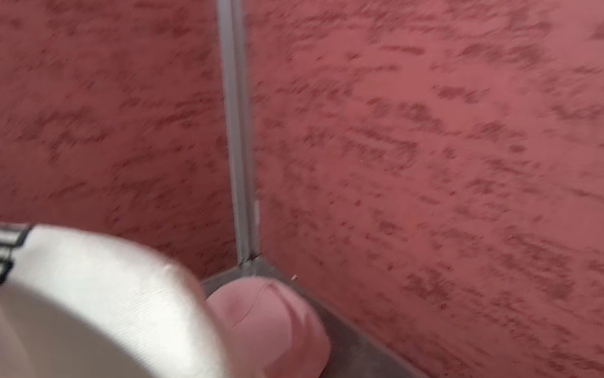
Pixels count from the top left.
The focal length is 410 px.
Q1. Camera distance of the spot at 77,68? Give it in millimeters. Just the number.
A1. 629

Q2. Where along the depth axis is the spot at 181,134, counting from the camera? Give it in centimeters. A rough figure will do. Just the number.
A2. 76

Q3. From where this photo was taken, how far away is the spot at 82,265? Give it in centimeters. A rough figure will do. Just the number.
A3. 12

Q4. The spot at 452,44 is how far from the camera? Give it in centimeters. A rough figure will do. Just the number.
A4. 46

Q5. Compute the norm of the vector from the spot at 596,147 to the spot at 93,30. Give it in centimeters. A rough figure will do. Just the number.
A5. 65

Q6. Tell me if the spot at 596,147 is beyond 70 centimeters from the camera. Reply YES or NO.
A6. NO

